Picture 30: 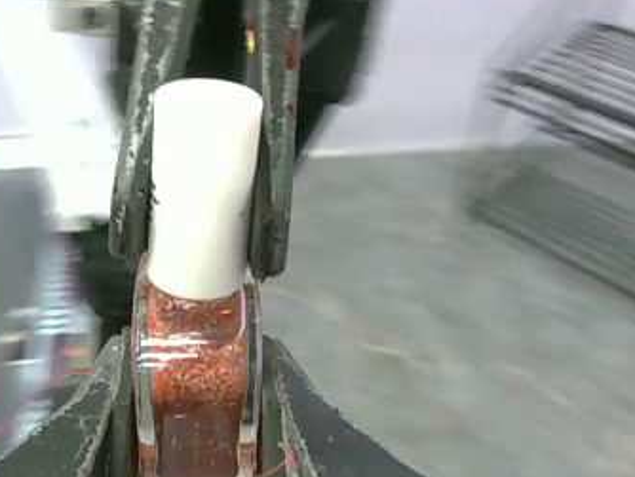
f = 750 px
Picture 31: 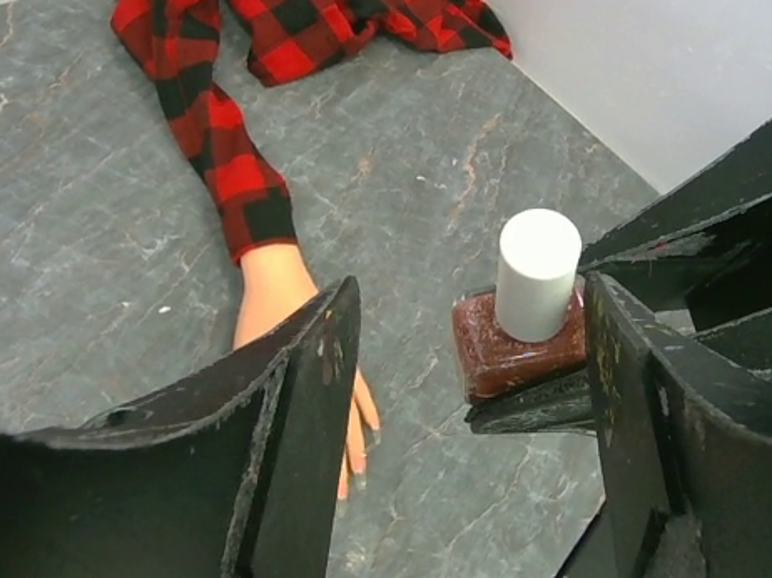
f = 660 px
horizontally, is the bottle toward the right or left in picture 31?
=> right
